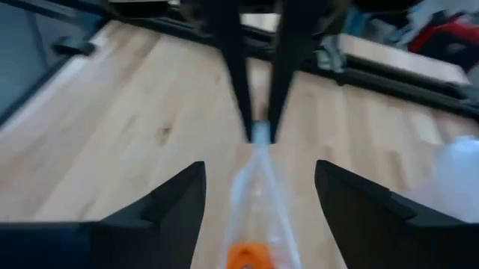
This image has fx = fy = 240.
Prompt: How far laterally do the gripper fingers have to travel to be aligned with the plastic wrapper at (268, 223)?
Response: It comes to 2.2 centimeters right.

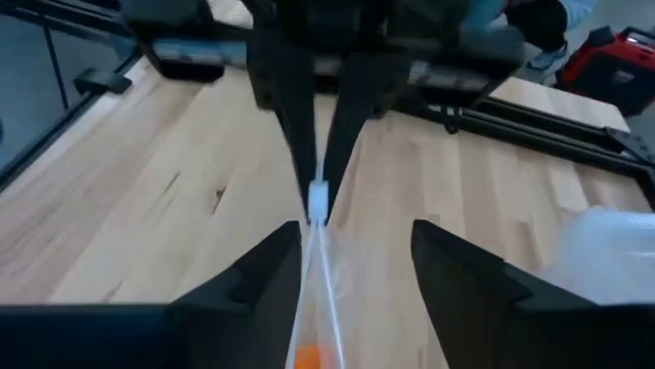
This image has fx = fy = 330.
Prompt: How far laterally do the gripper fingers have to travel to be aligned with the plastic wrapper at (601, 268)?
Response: It comes to 13.9 centimeters right.

